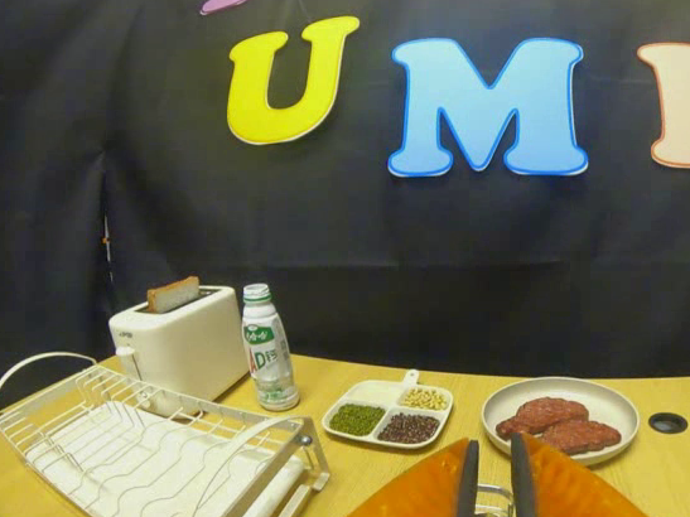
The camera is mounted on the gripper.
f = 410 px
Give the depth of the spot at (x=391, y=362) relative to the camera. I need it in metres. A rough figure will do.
0.75 metres

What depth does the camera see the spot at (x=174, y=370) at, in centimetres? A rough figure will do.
51 centimetres

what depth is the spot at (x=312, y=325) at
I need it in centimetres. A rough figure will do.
80 centimetres

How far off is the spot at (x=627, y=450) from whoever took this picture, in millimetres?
341 millimetres

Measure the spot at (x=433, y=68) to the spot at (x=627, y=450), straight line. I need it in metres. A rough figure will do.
0.76 metres

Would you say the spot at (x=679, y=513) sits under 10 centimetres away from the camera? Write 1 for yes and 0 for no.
0

